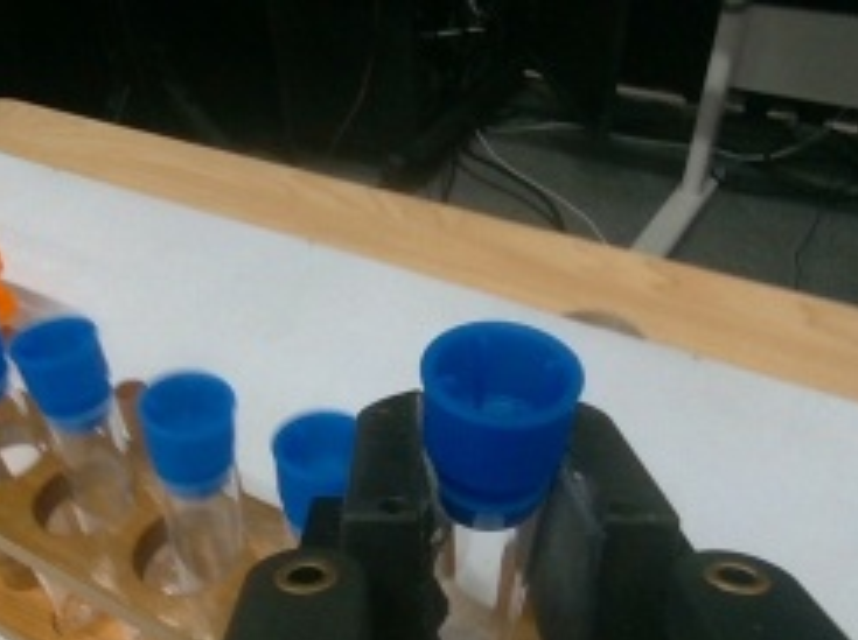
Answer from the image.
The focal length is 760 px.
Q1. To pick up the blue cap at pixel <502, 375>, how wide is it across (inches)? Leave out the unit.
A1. 0.5

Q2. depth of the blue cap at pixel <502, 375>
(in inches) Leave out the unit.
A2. 2.8

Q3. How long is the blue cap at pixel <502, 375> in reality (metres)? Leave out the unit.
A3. 0.020

